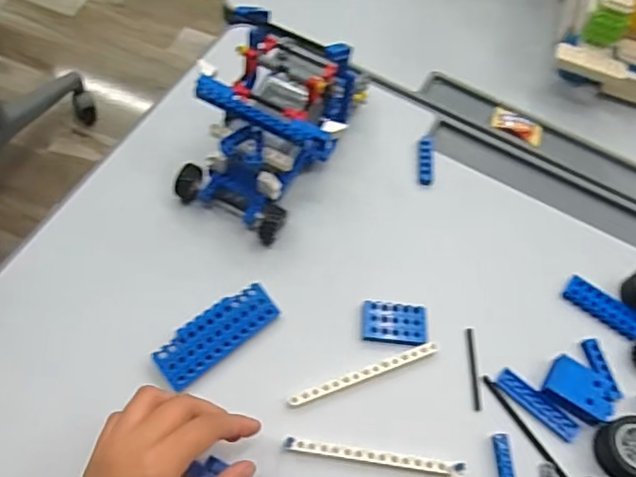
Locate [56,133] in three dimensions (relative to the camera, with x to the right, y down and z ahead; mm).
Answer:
(-551, -221, 1210)

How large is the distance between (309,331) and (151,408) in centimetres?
14.1

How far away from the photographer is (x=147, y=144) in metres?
0.477

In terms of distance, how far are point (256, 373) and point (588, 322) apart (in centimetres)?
26.3

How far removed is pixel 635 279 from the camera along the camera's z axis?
479mm

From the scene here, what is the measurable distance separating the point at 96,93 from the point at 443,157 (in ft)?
3.117

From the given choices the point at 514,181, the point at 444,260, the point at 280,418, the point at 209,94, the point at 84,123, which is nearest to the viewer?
the point at 280,418

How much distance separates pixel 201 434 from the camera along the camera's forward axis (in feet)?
1.033

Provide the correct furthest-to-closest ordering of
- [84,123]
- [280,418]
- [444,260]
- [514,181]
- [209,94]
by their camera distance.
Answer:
[84,123] > [514,181] > [444,260] > [209,94] > [280,418]

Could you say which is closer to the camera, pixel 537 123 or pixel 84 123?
pixel 537 123

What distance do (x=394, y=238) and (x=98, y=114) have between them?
3.223ft

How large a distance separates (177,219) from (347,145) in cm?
16.5

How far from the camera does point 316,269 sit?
0.462 meters

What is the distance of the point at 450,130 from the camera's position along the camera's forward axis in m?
0.554

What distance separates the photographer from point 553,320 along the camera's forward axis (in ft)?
1.523

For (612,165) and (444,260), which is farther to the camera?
(612,165)

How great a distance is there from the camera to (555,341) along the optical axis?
454 millimetres

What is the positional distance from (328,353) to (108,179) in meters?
0.222

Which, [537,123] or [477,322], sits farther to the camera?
[537,123]

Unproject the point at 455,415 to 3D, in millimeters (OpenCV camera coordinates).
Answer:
(97, 126, 418)

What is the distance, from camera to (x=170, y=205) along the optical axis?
0.466m

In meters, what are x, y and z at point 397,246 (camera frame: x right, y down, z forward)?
(0.064, 0.007, 0.484)

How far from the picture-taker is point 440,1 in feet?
2.176
